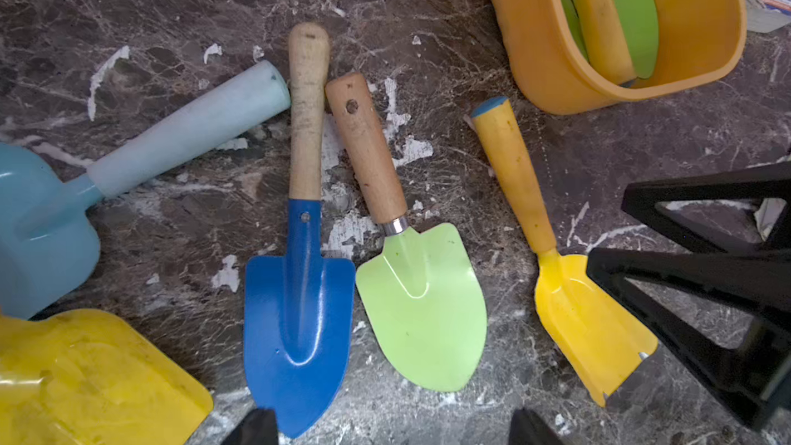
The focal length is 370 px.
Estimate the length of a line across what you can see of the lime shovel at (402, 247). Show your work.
True size ~ 19.0 cm
Edge pixels: (336, 79), (458, 390)
Size in pixels = sqrt((458 - 336)**2 + (390 - 79)**2) = 334 px
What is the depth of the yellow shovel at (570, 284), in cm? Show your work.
True size ~ 18.5 cm
Edge pixels: (479, 138), (627, 376)
Size in pixels = sqrt((627 - 479)**2 + (376 - 138)**2) = 280 px
Distance from the camera = focal length * true size / size in pixels = 370 * 18.5 / 280 = 24.4 cm
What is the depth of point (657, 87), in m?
0.225
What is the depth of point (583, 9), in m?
0.269
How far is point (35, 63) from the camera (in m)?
0.191
